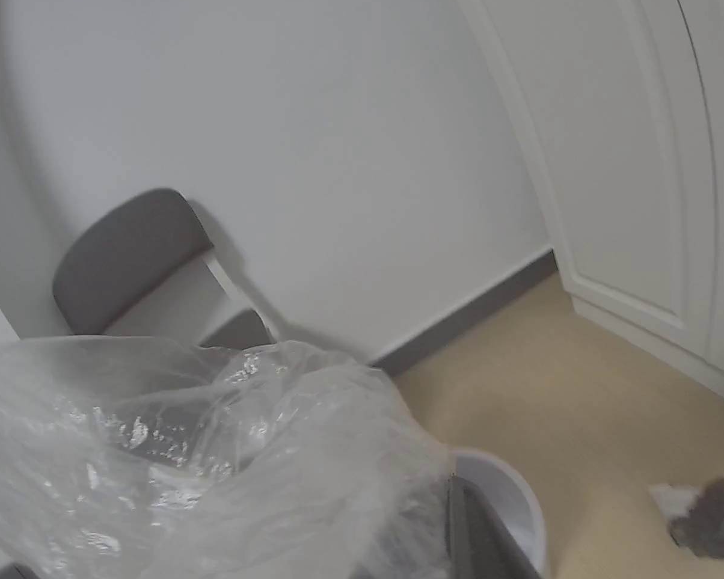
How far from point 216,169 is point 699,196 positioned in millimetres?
891

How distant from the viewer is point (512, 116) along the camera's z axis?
52.9cm

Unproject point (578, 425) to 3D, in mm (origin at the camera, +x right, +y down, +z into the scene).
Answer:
(403, 260, 458)

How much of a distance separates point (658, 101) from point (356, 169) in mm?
620

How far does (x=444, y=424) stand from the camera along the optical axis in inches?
26.35

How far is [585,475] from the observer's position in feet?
1.229

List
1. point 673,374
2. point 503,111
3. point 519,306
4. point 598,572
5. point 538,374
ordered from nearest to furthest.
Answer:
point 598,572
point 673,374
point 538,374
point 503,111
point 519,306

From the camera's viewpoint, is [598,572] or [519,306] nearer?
[598,572]

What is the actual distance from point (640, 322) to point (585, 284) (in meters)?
0.157

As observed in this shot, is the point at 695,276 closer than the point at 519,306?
Yes

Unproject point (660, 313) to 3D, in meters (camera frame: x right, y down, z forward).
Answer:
(0.521, 0.031, 0.385)

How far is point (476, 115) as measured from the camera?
0.730m

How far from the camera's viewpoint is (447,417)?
67.8 cm

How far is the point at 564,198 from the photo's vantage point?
512 millimetres

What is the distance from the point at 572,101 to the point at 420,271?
1.819ft

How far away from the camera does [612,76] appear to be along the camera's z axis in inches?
10.87

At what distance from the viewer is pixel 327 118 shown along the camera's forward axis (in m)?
0.697

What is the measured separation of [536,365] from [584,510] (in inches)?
14.41

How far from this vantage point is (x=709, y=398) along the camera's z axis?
307mm

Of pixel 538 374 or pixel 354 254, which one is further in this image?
pixel 354 254

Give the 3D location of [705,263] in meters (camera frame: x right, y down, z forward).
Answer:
(0.457, -0.051, 0.258)

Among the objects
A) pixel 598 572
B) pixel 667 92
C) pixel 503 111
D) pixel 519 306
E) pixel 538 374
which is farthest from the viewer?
pixel 519 306

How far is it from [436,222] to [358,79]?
0.406 m
